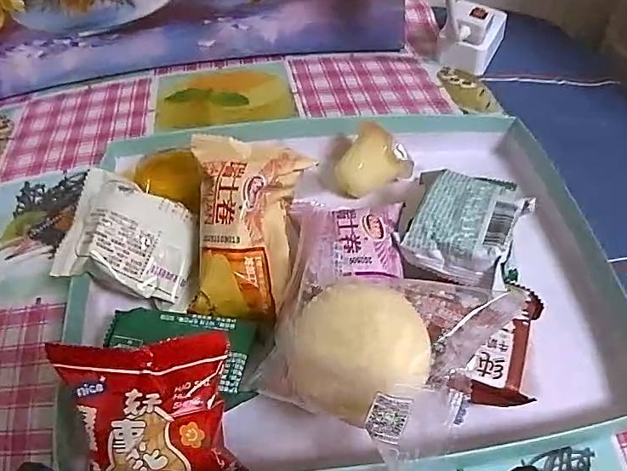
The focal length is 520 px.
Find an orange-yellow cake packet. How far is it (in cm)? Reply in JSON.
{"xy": [247, 180], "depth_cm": 24.1}
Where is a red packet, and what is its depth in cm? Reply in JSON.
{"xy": [148, 406], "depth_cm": 18.5}
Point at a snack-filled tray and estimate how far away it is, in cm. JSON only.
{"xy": [593, 376], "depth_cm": 24.8}
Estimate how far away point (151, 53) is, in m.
0.434
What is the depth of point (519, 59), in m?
0.451
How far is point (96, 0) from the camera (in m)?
0.395
